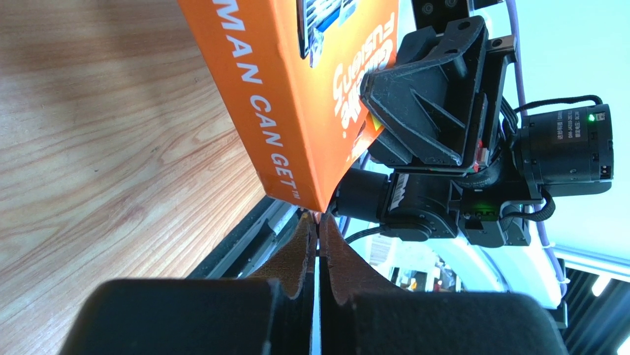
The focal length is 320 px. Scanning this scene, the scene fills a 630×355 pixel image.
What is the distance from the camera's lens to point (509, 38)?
7.96 inches

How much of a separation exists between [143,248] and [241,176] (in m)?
0.08

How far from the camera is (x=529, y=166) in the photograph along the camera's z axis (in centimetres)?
24.0

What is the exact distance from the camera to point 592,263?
62.2cm

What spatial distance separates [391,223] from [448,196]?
0.07m

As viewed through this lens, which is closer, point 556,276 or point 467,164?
point 467,164

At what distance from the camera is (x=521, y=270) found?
38.2 cm

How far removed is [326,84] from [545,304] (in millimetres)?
470

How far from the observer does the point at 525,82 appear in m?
0.54

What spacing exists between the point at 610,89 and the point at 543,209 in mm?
379

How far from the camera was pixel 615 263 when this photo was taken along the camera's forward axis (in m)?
0.61

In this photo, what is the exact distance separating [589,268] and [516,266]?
1.308ft

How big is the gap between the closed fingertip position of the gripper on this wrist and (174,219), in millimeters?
77

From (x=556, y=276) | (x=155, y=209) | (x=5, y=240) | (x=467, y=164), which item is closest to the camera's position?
(x=5, y=240)

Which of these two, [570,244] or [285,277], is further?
[570,244]

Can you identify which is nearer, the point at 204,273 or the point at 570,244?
the point at 204,273

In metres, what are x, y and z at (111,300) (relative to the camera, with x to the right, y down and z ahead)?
(-0.021, 0.012, 0.032)

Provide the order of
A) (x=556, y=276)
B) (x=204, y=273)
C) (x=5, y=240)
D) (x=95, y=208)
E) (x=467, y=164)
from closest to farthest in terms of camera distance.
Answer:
(x=5, y=240), (x=95, y=208), (x=467, y=164), (x=204, y=273), (x=556, y=276)

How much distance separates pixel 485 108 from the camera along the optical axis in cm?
19.1

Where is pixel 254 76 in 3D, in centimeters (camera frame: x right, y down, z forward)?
(-1.8, -3.0, 9.0)

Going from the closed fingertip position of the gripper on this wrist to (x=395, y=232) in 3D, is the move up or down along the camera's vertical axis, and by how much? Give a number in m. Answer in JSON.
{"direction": "down", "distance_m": 0.039}

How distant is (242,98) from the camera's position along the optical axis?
98mm

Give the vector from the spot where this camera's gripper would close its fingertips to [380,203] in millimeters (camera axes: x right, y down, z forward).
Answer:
(72, 8, 223)

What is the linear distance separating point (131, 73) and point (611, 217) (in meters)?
0.78

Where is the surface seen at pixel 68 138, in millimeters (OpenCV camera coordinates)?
(-88, -15, 110)

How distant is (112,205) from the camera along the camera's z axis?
13.1 centimetres

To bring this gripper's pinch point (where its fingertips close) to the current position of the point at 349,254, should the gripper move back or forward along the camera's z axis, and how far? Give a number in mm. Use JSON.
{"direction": "back", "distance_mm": 55}
